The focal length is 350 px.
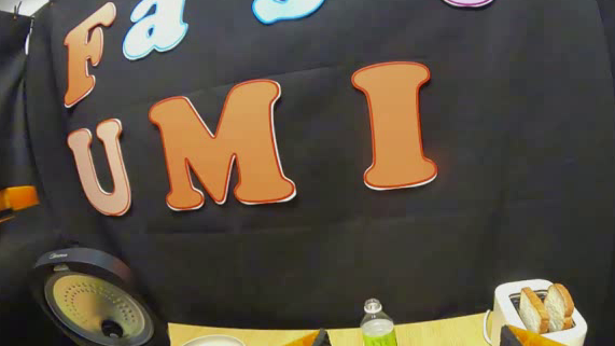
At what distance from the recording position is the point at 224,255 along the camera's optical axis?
2.862 ft

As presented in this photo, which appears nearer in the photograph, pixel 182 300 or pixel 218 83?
pixel 218 83

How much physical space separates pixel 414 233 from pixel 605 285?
611 millimetres

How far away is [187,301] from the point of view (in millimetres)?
947

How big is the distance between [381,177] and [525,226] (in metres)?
0.375

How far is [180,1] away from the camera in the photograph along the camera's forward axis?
2.577 feet

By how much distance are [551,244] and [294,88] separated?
755 millimetres

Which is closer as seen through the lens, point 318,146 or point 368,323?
point 368,323

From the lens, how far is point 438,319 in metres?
0.766

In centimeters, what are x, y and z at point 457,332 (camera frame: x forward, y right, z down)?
(64.9, 31.5, 41.6)

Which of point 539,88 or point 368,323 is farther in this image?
point 539,88

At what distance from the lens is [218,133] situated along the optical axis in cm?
80.6

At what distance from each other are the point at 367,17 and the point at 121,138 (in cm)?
74.5

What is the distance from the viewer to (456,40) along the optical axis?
2.157ft

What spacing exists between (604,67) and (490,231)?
56.4 centimetres

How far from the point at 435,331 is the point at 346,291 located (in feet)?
0.813

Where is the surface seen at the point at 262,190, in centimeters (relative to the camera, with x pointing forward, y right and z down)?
(80.8, -10.8, 4.5)

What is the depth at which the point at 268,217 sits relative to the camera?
2.693ft

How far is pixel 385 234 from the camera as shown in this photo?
766 mm

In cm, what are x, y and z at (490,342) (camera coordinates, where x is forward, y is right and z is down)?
(56.3, 35.6, 40.9)

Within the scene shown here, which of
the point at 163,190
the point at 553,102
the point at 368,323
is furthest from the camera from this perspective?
the point at 163,190

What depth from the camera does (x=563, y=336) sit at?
336mm

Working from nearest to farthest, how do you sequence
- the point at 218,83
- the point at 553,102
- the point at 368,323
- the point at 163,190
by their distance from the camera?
the point at 368,323
the point at 553,102
the point at 218,83
the point at 163,190
